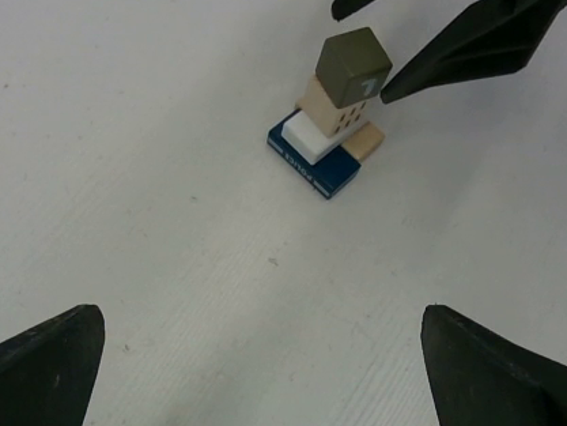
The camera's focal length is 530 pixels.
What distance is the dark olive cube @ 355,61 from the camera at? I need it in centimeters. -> 30.3
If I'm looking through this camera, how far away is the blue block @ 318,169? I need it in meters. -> 0.358
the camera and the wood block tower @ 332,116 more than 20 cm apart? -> yes
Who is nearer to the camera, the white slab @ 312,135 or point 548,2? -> point 548,2
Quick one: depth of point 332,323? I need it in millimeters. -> 327
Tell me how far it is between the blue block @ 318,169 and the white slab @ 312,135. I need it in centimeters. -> 2.4
